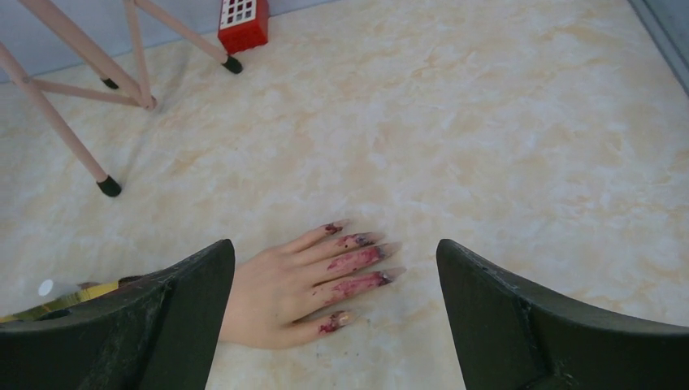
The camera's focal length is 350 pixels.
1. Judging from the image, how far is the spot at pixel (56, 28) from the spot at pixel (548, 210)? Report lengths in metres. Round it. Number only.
0.53
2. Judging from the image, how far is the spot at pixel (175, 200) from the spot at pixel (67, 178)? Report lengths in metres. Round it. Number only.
0.20
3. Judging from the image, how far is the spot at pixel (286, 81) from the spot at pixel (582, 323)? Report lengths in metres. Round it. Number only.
0.46
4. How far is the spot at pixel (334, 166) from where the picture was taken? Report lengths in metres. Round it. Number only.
0.39
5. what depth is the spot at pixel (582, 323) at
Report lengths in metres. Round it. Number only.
0.06
